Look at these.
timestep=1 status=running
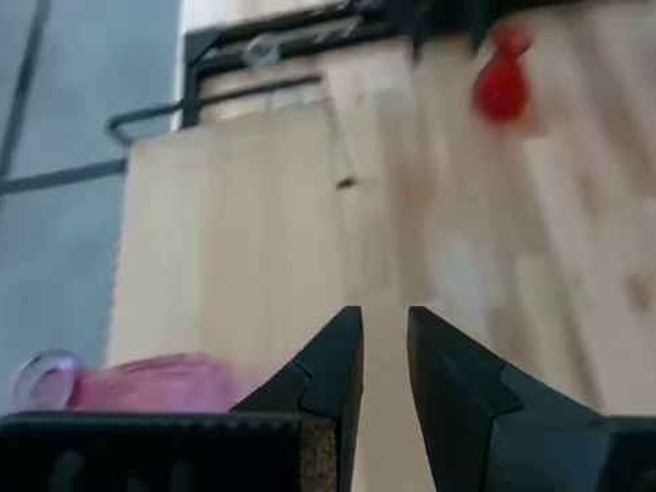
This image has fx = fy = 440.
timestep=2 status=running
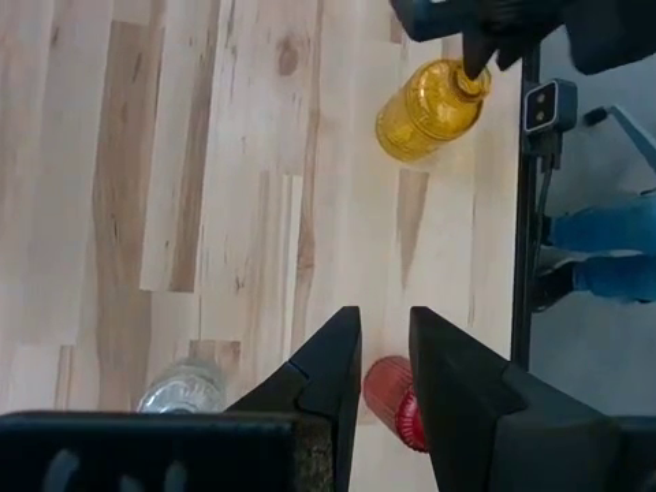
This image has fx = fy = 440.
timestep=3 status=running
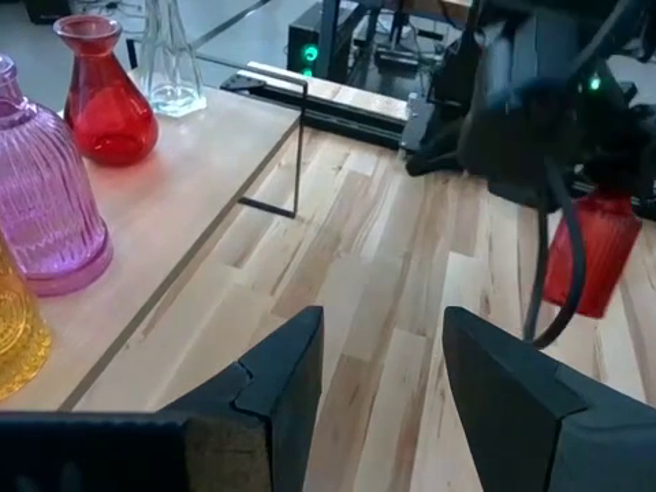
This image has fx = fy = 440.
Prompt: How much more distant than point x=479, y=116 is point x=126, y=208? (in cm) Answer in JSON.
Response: {"value_cm": 10.7}

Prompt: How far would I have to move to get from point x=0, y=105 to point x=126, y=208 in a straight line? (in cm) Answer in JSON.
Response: {"value_cm": 13.0}

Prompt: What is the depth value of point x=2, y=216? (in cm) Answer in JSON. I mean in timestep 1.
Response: {"value_cm": 179.3}

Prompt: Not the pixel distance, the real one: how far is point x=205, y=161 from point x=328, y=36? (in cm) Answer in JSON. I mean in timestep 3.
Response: {"value_cm": 167.8}

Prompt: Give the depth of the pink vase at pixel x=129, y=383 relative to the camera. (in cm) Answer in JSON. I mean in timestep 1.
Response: {"value_cm": 24.2}

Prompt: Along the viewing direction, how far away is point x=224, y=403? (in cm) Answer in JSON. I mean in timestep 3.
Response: {"value_cm": 6.1}

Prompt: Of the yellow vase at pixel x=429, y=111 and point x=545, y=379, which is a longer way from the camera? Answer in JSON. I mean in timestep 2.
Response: {"value": "point x=545, y=379"}

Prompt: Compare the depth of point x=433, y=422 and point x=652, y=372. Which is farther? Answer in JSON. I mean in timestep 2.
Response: {"value": "point x=652, y=372"}

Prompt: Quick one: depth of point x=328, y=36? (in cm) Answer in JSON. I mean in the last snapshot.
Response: {"value_cm": 186.0}

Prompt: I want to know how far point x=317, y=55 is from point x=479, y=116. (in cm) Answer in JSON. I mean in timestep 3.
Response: {"value_cm": 194.8}

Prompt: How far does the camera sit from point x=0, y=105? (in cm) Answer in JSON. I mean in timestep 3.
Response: {"value_cm": 21.4}

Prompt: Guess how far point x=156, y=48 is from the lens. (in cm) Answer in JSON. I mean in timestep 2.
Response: {"value_cm": 39.6}

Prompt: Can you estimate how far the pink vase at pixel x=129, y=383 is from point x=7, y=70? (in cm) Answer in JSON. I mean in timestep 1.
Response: {"value_cm": 252.9}

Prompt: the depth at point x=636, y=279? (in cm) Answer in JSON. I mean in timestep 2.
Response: {"value_cm": 107.2}

